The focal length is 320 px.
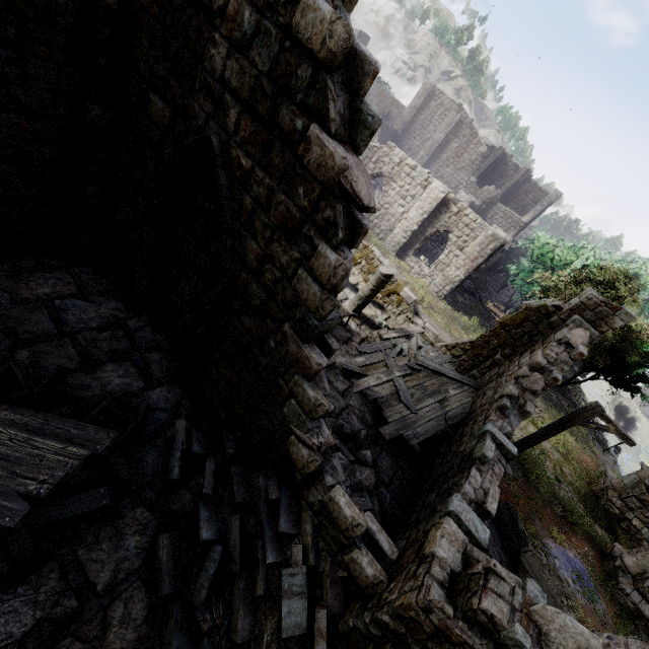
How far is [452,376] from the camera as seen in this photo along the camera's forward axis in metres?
11.1

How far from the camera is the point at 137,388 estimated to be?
19.5ft

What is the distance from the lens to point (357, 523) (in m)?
4.57

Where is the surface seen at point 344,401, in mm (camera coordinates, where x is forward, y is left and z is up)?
(8836, -538, -2085)

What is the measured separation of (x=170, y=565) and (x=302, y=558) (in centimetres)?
180

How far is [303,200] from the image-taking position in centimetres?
390

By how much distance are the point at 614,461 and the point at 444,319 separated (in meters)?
16.7

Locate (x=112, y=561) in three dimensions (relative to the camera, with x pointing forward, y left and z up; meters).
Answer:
(4.27, 2.80, -3.12)

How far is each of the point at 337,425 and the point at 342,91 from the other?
253 inches

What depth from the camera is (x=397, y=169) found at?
24219 mm

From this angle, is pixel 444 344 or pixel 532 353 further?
pixel 444 344

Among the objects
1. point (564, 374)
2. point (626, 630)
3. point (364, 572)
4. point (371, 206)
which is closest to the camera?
point (371, 206)

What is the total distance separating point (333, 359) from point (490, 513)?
5.31 meters

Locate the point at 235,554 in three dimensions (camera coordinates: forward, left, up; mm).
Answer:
(4504, 1232, -3188)

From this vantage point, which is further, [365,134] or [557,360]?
[557,360]

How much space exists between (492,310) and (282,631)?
1449 inches

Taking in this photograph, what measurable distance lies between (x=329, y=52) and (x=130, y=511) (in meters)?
6.31

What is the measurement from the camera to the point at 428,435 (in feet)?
29.3

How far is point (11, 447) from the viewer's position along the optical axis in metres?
4.02

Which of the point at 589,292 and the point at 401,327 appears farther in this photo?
the point at 401,327

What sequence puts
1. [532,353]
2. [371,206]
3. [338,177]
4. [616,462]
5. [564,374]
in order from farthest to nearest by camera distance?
[564,374], [616,462], [532,353], [371,206], [338,177]

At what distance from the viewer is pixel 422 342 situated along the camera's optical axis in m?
12.3

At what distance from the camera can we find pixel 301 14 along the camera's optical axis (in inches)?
129
